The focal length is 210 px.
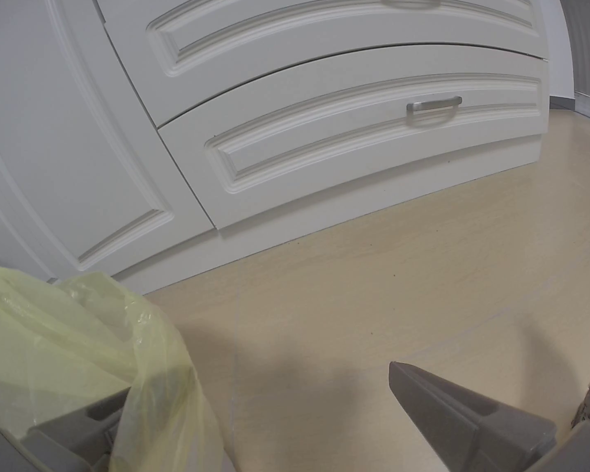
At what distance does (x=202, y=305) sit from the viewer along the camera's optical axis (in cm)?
33.5

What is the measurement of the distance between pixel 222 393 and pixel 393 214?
15.24 inches

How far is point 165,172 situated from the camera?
0.28 meters

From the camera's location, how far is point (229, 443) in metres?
0.15

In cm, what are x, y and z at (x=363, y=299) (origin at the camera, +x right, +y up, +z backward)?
(8.7, -7.9, -25.3)

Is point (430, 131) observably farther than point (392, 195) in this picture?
No

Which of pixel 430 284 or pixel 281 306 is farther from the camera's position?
pixel 281 306

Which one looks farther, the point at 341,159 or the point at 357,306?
the point at 341,159

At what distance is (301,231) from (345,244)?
8.6cm

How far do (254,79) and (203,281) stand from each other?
350 mm

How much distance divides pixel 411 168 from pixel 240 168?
28.1 cm

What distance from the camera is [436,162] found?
33.7 centimetres

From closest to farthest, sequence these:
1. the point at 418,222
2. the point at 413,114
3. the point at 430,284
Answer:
the point at 430,284, the point at 413,114, the point at 418,222

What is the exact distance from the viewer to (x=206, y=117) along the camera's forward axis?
25.2 cm

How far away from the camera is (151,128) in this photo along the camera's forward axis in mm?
243

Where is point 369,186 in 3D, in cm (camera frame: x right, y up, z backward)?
(12.7, 8.6, -35.3)

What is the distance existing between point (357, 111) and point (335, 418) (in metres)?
0.37

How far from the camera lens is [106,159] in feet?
0.81

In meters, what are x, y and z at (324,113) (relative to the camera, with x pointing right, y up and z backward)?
(0.041, 0.168, -0.273)

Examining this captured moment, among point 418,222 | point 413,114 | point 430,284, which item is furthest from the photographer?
point 418,222

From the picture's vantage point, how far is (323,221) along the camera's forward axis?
38.4 centimetres

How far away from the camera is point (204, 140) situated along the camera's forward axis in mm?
268

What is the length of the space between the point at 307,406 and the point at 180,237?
0.33 meters
